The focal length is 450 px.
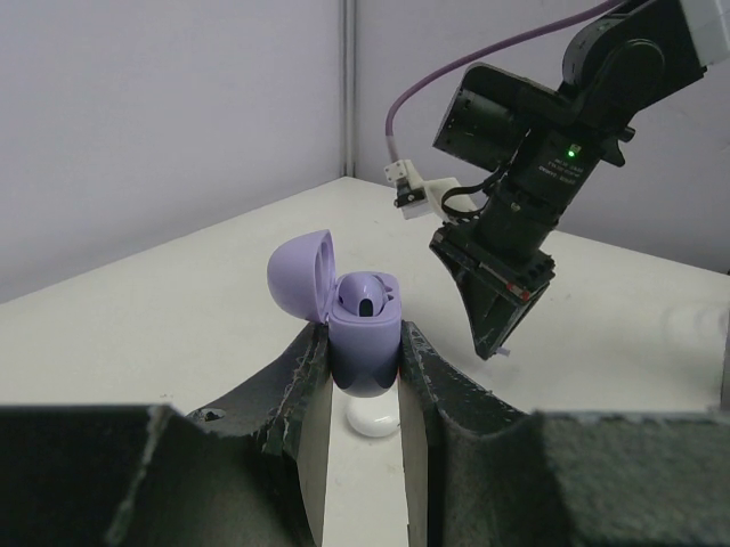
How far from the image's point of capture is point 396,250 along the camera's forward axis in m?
0.674

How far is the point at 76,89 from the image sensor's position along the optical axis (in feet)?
1.806

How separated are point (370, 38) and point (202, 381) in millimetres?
736

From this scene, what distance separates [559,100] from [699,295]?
42.5 cm

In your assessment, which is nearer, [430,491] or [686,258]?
[430,491]

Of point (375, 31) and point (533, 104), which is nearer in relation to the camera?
point (533, 104)

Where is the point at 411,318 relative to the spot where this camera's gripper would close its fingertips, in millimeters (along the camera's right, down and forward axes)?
(53, 29, 371)

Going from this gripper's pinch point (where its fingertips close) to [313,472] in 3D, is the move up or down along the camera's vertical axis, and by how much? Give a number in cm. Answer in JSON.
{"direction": "down", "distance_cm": 2.4}

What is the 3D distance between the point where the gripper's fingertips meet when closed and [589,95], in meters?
0.246

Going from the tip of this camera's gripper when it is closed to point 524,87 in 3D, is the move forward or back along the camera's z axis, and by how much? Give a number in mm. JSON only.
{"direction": "forward", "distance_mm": 158}

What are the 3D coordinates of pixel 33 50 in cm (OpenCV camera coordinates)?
(-37.8, -25.9, 50.5)

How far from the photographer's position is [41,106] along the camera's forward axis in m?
0.527

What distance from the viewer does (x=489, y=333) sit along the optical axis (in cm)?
40.5

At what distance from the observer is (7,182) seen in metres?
0.524

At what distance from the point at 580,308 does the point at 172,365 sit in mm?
466

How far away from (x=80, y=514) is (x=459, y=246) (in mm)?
371

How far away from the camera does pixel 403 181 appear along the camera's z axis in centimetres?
41.5

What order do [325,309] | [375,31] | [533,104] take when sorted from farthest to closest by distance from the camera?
[375,31]
[533,104]
[325,309]

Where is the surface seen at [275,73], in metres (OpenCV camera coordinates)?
(-0.158, -0.359, 0.781)

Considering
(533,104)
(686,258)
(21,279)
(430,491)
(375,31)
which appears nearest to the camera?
(430,491)

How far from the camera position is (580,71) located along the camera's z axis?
292 mm

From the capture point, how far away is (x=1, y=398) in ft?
1.313

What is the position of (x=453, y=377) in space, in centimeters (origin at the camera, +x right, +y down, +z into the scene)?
(1.9, 2.1, 9.5)

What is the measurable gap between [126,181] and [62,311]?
211 millimetres

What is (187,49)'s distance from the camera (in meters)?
0.644

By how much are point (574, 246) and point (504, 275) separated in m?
0.391

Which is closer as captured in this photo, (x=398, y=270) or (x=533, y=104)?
(x=533, y=104)
